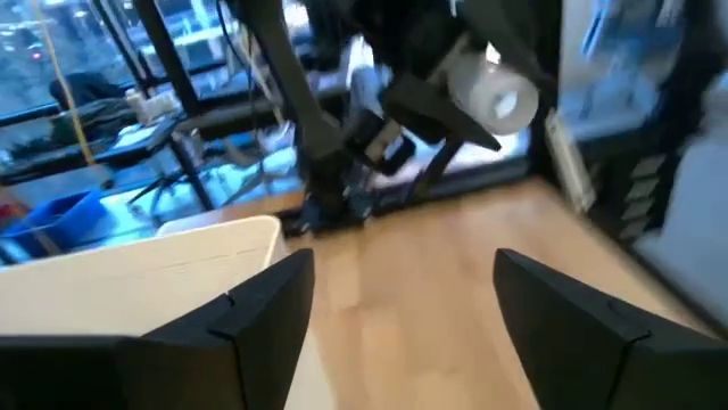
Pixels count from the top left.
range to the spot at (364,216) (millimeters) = 626
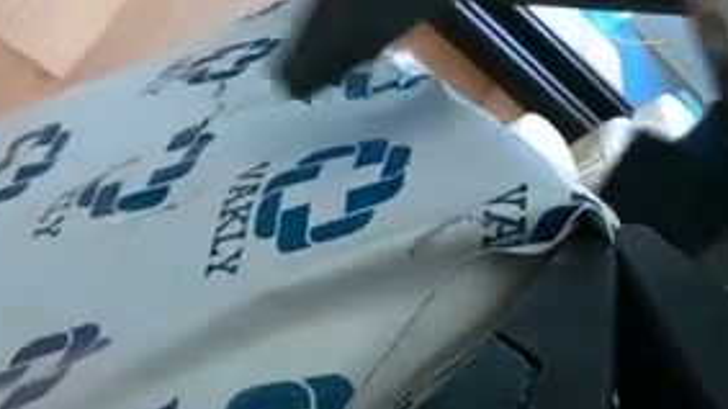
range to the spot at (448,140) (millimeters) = 137
